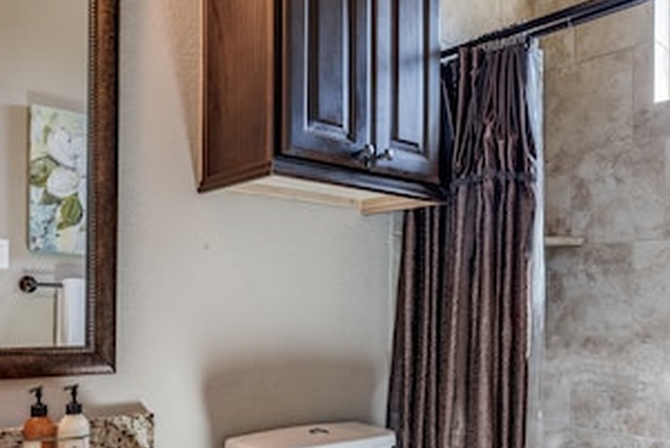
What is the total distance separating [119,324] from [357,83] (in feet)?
2.63

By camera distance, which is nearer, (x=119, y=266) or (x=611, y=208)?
(x=119, y=266)

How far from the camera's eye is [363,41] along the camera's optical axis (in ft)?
5.49

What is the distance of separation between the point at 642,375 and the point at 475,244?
34.8 inches

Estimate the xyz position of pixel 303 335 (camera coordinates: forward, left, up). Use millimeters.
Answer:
(1906, 91, -330)

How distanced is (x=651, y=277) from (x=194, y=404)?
5.17ft

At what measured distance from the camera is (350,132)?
162cm

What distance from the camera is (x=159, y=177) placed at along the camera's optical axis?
1.63 metres

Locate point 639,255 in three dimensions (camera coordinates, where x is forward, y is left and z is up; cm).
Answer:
(229, -104, -12)

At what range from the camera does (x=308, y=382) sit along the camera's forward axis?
1.90 metres

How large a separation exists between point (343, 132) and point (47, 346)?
0.82 meters

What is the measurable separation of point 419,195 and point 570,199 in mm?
934

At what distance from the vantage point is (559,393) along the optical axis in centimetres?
243

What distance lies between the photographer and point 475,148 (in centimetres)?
186

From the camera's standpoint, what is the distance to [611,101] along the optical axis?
96.1 inches

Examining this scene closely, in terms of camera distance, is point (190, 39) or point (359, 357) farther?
point (359, 357)

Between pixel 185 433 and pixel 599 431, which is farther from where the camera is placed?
pixel 599 431

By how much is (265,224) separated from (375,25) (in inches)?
22.6

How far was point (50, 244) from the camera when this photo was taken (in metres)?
1.43

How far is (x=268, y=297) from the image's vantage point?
71.9 inches

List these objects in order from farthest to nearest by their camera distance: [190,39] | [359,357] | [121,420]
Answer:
[359,357], [190,39], [121,420]

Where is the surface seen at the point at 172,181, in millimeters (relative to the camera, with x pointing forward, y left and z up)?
(1651, 398, 95)

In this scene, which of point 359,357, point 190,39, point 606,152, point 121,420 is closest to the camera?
point 121,420
